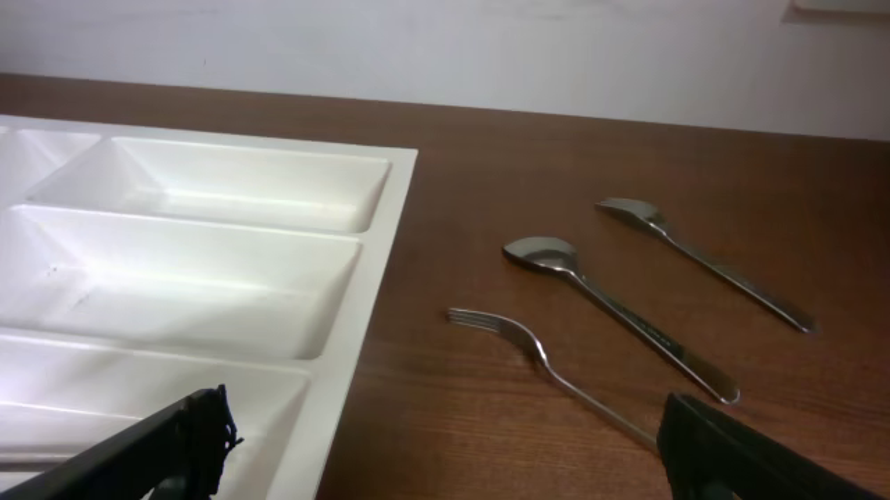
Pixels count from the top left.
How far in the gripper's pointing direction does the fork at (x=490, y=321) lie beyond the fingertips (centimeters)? 19.0
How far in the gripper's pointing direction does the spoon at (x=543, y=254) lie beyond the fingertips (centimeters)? 24.7
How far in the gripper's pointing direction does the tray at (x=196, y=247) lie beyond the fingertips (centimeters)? 20.9
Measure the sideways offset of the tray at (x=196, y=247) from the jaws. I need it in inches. left: 6.7
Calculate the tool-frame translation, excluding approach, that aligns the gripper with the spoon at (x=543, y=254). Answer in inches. right: 3.1 and down: 3.1
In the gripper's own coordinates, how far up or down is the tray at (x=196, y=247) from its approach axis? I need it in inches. down: 2.3
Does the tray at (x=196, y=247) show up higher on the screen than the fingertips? Yes
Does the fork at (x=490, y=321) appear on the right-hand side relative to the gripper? Yes
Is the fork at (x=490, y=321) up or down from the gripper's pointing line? down
